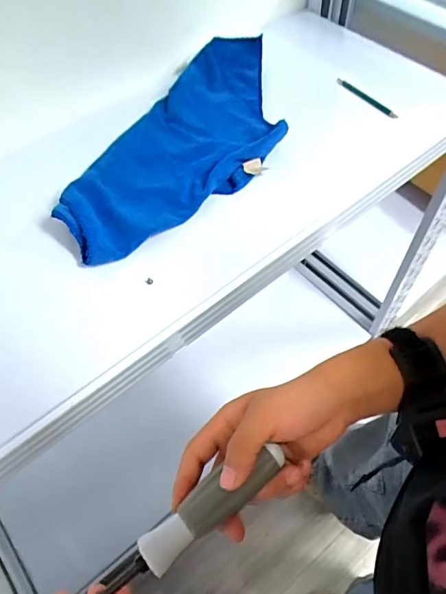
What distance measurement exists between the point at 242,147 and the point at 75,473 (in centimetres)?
107.5

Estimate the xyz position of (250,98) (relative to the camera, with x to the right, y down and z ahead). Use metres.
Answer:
(0.042, -0.311, 0.706)

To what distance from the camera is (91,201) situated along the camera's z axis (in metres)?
0.579

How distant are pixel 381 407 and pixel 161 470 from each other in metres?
1.156

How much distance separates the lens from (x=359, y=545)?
1.157 metres

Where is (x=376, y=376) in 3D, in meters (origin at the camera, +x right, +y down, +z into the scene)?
(0.116, 0.060, 0.340)

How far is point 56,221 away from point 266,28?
45.3 centimetres

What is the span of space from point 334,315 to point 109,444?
771 millimetres

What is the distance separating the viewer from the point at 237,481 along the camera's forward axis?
29.6 centimetres

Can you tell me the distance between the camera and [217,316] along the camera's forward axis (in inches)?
21.41

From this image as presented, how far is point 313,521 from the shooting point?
3.882ft

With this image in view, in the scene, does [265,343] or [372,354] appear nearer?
[372,354]

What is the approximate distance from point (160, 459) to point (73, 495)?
0.867ft

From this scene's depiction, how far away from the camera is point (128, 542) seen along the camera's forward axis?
1.346 metres

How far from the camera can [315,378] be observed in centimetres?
33.8

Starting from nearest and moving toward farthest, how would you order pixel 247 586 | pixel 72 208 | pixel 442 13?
pixel 72 208, pixel 442 13, pixel 247 586

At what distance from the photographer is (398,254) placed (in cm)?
155.2

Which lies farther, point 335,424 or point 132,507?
point 132,507

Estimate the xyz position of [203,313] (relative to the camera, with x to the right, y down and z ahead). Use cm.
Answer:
(-2.3, 1.9, 51.9)

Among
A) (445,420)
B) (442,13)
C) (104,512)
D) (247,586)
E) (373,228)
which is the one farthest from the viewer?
(373,228)

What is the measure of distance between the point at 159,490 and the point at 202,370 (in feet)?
1.320

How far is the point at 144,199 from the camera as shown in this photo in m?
0.592
